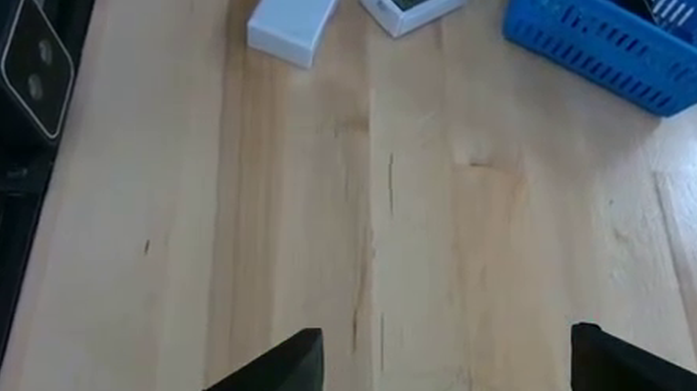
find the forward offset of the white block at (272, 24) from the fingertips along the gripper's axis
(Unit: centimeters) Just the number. 19.3
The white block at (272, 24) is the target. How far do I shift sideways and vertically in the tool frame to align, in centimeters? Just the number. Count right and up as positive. (-8.2, 8.0)
